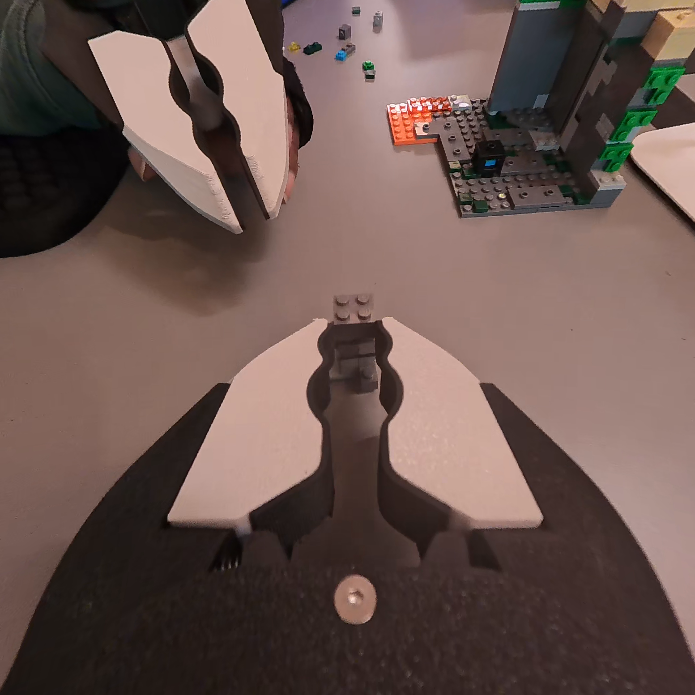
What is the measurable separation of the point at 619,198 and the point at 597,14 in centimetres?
10.3

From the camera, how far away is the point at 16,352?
0.637 feet

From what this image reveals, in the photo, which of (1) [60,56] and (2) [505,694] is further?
(1) [60,56]

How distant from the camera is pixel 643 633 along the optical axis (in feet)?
0.159

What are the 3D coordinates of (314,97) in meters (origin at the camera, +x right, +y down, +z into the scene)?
(-0.028, -0.209, 0.303)

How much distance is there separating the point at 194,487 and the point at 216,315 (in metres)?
0.145

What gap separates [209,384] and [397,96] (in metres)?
0.279

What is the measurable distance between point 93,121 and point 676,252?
38.1 cm

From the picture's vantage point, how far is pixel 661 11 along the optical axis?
0.545ft

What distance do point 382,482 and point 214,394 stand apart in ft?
0.155

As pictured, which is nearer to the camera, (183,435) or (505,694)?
(505,694)

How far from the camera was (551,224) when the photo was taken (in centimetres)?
22.2

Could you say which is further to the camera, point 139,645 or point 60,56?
point 60,56

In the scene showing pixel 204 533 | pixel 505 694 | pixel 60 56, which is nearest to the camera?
pixel 505 694

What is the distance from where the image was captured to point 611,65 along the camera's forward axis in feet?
0.644

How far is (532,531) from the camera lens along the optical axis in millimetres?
61

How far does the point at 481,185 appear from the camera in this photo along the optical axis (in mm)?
237

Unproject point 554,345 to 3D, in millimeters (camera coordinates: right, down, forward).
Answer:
(105, -1, 182)

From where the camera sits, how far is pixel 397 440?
0.078 metres

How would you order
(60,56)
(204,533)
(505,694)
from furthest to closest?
(60,56) → (204,533) → (505,694)

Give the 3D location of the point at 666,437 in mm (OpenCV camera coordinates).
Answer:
(141, 40, 157)

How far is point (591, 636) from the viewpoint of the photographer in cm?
4.5

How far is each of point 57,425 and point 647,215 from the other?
1.147ft
